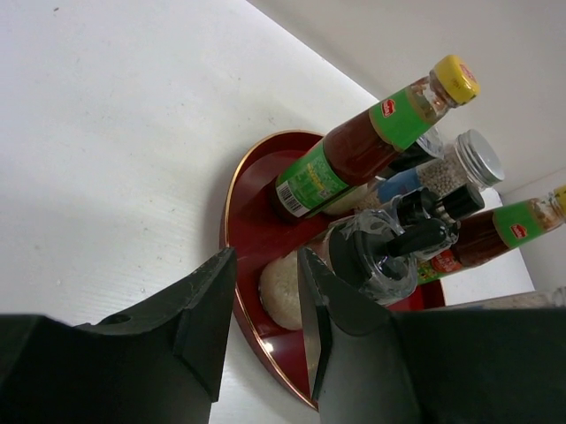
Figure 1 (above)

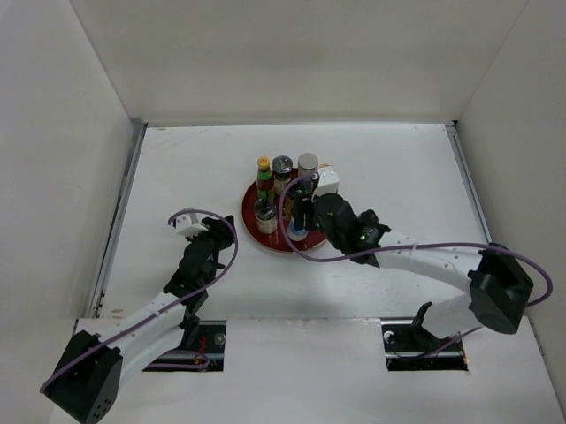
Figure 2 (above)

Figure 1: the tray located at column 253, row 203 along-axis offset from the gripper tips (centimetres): 13
